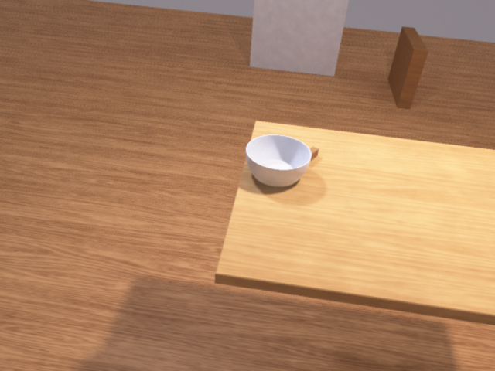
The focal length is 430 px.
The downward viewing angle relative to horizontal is 36 degrees.
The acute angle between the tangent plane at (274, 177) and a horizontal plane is 77 degrees.
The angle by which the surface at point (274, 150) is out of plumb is 22 degrees.
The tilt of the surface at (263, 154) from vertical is 27 degrees.
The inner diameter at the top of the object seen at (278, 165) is 6 in.
